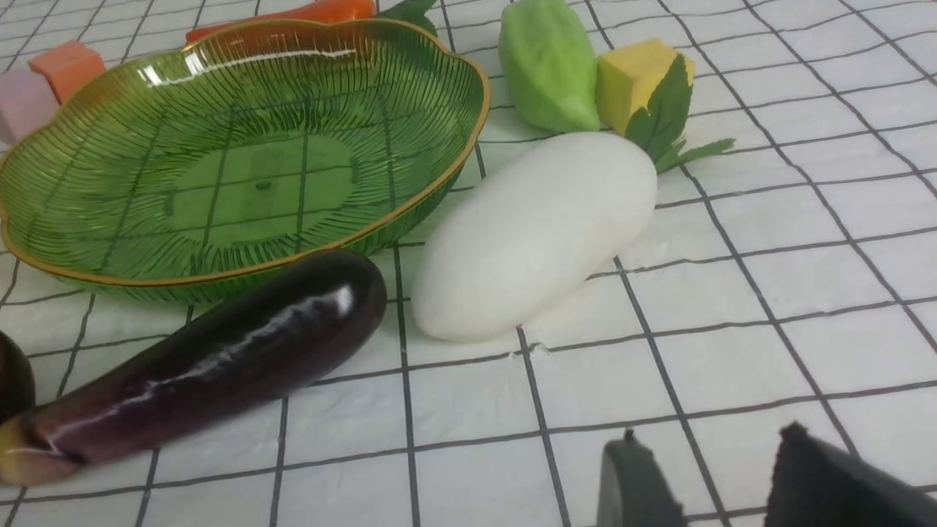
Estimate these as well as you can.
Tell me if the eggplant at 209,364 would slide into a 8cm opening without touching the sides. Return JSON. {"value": true}
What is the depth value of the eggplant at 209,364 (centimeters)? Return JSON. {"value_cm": 27.8}
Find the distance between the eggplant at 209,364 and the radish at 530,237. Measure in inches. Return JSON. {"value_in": 5.1}
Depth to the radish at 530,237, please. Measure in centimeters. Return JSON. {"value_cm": 29.5}
